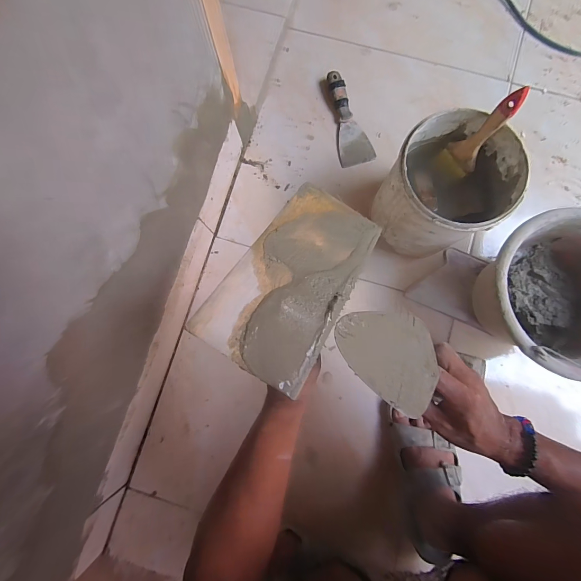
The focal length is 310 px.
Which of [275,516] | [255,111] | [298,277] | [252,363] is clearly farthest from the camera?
[255,111]

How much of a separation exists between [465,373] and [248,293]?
25.5 cm

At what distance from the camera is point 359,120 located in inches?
25.25

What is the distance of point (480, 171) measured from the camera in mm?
493

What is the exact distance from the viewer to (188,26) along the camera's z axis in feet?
1.14

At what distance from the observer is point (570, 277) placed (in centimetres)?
51.5

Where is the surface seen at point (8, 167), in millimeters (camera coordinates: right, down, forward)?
(-195, -85, 213)

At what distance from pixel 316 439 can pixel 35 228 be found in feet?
1.69

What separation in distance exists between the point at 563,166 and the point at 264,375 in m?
0.75

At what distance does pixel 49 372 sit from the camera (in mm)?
306

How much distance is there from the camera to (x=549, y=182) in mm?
611

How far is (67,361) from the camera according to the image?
1.069 ft

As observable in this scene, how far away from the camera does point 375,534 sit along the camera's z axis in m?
0.54

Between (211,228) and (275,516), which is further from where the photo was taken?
(211,228)

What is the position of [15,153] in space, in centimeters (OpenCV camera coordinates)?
(-19.2, -9.6, 21.5)

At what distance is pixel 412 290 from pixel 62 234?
0.55 m

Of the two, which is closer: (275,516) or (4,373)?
(4,373)

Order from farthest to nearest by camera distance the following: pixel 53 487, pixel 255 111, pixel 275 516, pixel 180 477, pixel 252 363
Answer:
pixel 255 111
pixel 180 477
pixel 53 487
pixel 275 516
pixel 252 363

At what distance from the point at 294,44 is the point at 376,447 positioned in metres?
0.83

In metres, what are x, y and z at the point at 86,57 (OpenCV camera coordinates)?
(-0.160, -0.183, 0.242)

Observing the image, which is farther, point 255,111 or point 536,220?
point 255,111

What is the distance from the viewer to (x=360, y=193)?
621 mm

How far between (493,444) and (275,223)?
31.8 cm
